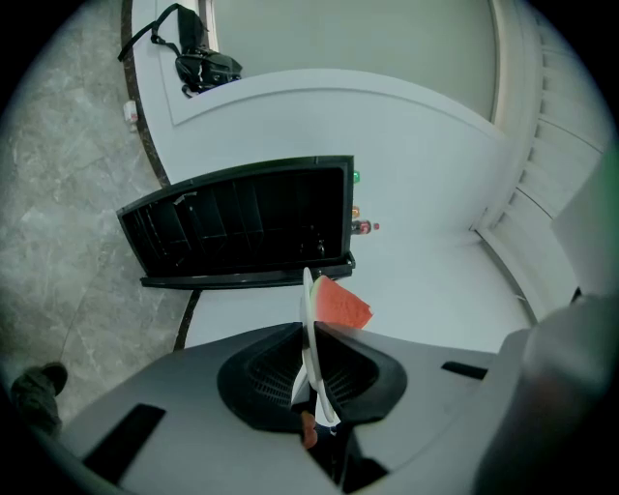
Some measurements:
Compare the open fridge near column 242, row 227 with the spot at pixel column 346, row 148: which one is closer to the camera?

the spot at pixel column 346, row 148

How far into the scene is the spot at pixel column 380, row 180, counting from the camera? Use cm. Roughly is fine.

approx. 72 cm

camera to the spot at pixel column 413, row 319 distance pls
Use cm. Roughly is fine.

approx. 66 cm

checking depth order, the spot at pixel column 426, row 241 or the spot at pixel column 349, row 217 nearer the camera?

the spot at pixel column 349, row 217

